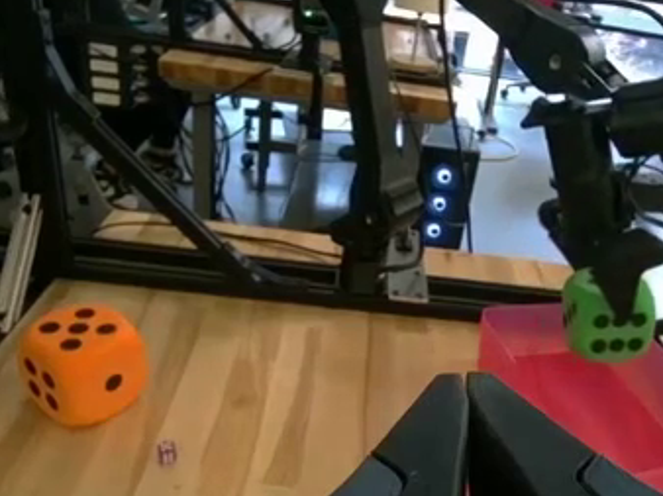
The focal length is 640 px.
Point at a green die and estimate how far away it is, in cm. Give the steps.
Location: (605, 340)
Edge pixels: (563, 316), (654, 316)
Apparent size = 654 - 563 = 91 px
Physical size: about 8.7 cm
Depth = focal length * physical size / apparent size = 640 * 8.7 / 91 = 61.2 cm
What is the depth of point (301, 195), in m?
2.924
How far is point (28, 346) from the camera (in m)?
0.538
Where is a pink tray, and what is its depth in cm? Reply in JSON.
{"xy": [630, 404], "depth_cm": 71.8}
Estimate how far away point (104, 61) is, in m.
1.676
